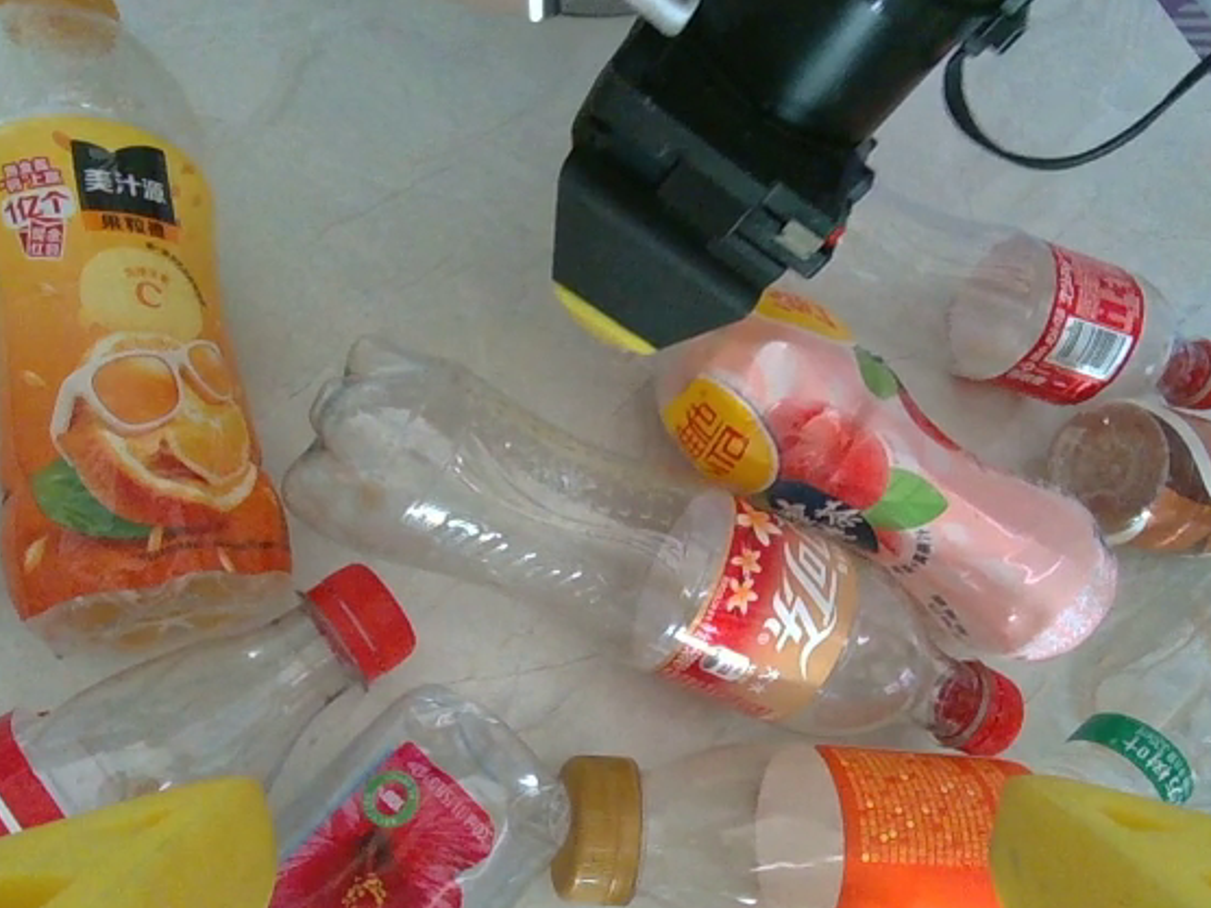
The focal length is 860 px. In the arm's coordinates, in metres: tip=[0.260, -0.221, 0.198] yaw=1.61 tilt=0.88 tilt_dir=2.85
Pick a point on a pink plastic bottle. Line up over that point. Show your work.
Pink plastic bottle: at (780, 410)
Where the gripper would land: (443, 824)
Gap right in the picture ≈ 0.095 m
Gap up in the picture ≈ 0.119 m
Picture right, in the arm's axes = (cos(yaw), sin(yaw)) = (cos(1.61), sin(1.61)) = (-0.039, 0.999)
Picture up, in the arm's axes = (-sin(yaw), cos(yaw)) = (-0.999, -0.039)
Move = gap right * picture right + gap up * picture up = 0.095 * (-0.039, 0.999) + 0.119 * (-0.999, -0.039) = (-0.123, 0.090) m
Target = tip + move = (0.260, -0.221) + (-0.123, 0.090) = (0.137, -0.131) m
Distance to move = sqrt((-0.123)^2 + 0.090^2) = 0.152 m
Lined up before the move (within 0.02 m)? 0.152 >= 0.02, so no
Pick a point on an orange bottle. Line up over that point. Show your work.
Orange bottle: at (147, 538)
Where the gripper would land: (443, 824)
Gap right in the picture ≈ -0.073 m
Gap up in the picture ≈ 0.062 m
Picture right, in the arm's axes = (cos(yaw), sin(yaw)) = (cos(1.61), sin(1.61)) = (-0.039, 0.999)
Picture up, in the arm's axes = (-sin(yaw), cos(yaw)) = (-0.999, -0.039)
Move = gap right * picture right + gap up * picture up = -0.073 * (-0.039, 0.999) + 0.062 * (-0.999, -0.039) = (-0.059, -0.075) m
Target = tip + move = (0.260, -0.221) + (-0.059, -0.075) = (0.201, -0.296) m
Distance to move = sqrt((-0.059)^2 + (-0.075)^2) = 0.095 m
Lined up before the move (within 0.02 m)? 0.095 >= 0.02, so no
